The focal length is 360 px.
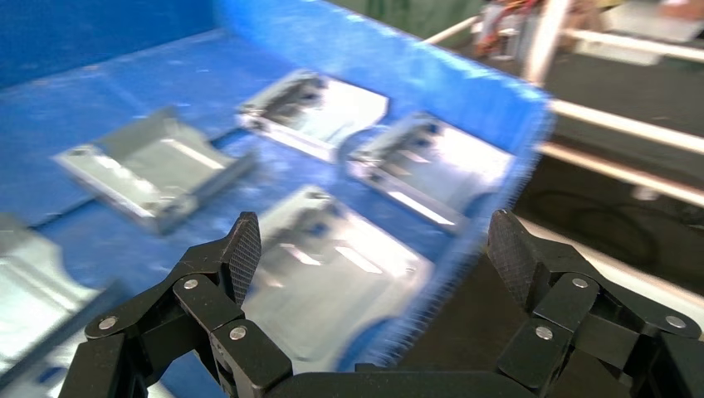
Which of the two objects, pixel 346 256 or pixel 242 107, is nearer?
pixel 346 256

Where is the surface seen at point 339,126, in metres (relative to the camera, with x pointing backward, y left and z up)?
(-0.395, 0.014, 0.084)

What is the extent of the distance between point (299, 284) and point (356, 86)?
0.284 m

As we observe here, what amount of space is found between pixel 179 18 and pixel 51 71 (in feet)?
0.557

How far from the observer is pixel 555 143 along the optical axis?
0.912m

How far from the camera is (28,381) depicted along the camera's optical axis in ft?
0.680

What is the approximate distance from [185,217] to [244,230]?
0.176 metres

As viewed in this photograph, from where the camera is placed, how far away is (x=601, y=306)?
10.6cm

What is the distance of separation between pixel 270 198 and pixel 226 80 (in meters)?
0.213

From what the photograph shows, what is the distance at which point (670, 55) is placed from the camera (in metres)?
1.330

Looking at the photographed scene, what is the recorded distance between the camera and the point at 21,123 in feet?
1.166

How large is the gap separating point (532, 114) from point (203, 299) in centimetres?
30.9

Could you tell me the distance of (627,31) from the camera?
4.937ft

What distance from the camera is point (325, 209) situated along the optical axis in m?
0.287

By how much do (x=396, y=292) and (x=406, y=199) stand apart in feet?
0.277

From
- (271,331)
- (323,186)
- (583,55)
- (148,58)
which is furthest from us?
(583,55)

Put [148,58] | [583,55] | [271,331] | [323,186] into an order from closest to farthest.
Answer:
1. [271,331]
2. [323,186]
3. [148,58]
4. [583,55]

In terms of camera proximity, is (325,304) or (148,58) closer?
(325,304)

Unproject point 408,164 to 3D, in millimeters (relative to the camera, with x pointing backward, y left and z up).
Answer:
(-359, -55, 39)

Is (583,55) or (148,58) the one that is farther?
(583,55)

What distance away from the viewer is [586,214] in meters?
1.239

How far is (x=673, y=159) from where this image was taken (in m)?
0.814

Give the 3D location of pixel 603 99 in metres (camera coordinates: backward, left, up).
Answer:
(-1.047, -0.734, 0.306)
